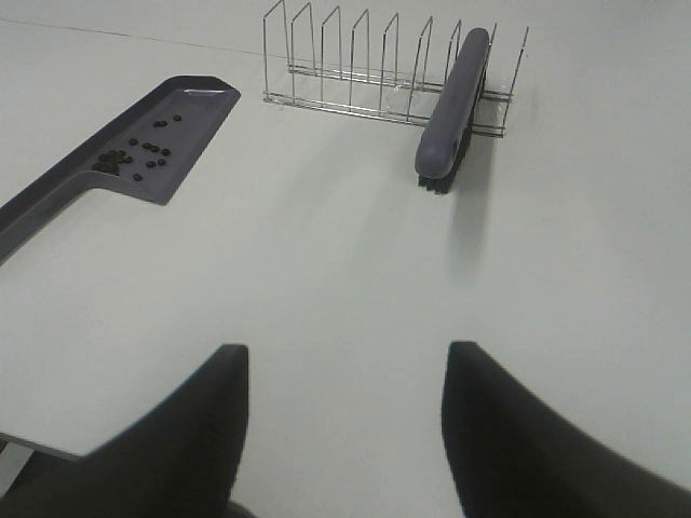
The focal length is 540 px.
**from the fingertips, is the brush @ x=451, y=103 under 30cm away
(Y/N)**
N

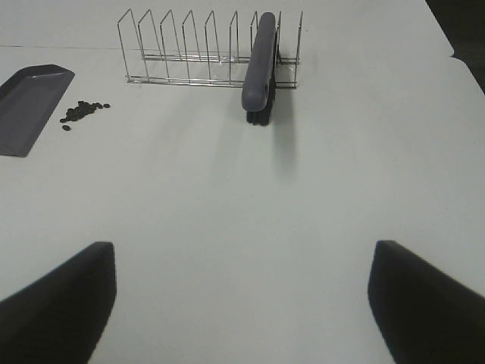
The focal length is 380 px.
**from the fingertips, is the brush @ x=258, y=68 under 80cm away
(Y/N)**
Y

